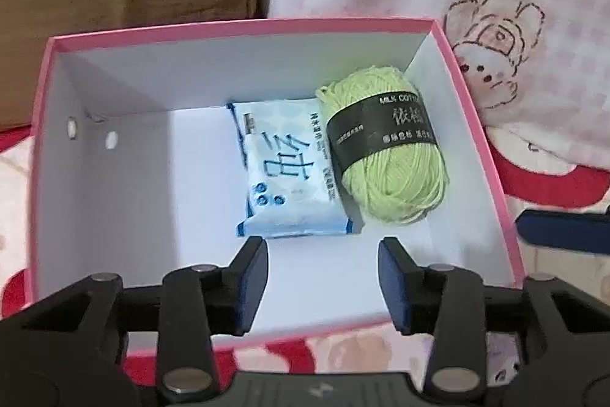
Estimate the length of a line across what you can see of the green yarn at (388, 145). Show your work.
True size ≈ 8.0 cm
Endpoints: (333, 166), (432, 129)
Apparent size = √((432 − 333)² + (166 − 129)²) = 106 px
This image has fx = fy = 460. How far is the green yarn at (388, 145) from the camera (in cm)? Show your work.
Depth = focal length × true size / apparent size = 460 × 8.0 / 106 = 34.7 cm
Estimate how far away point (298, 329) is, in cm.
31.7
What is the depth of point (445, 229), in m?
0.34
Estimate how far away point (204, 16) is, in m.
0.32
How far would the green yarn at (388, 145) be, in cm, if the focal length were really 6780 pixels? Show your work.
Depth = focal length × true size / apparent size = 6780 × 8.0 / 106 = 511.7 cm
